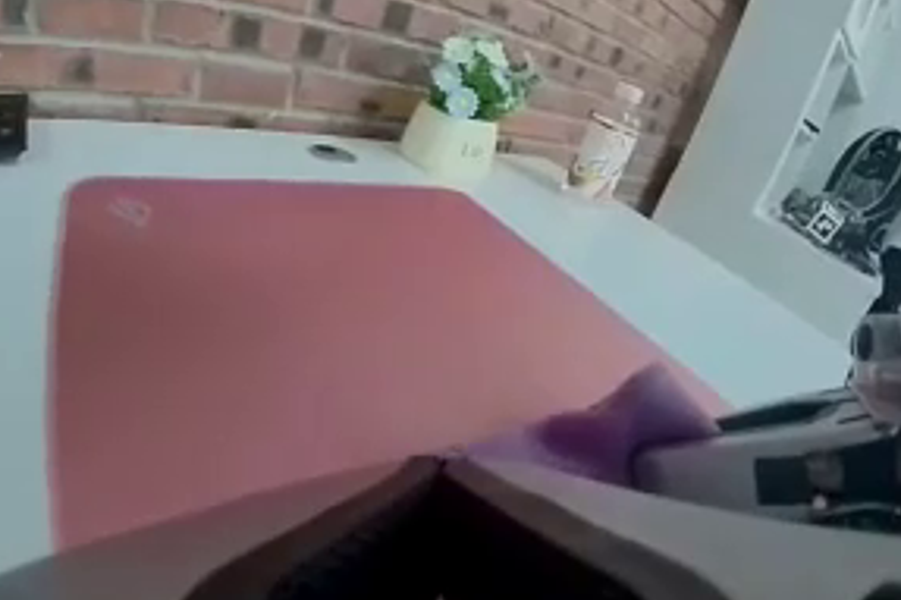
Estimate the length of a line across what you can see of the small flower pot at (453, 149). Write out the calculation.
Real span ≈ 12.3 cm
Edges: (403, 132), (493, 158)
Span in the image = √((493 - 403)² + (158 - 132)²) = 94 px
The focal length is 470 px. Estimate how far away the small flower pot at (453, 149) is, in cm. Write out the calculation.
Distance = focal length × real span / span in the image = 470 × 12.3 / 94 = 61.5 cm
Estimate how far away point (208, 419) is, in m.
0.190
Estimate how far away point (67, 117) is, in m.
0.423
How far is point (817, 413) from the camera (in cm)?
16.4
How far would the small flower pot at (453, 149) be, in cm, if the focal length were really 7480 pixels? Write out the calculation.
Distance = focal length × real span / span in the image = 7480 × 12.3 / 94 = 978.8 cm
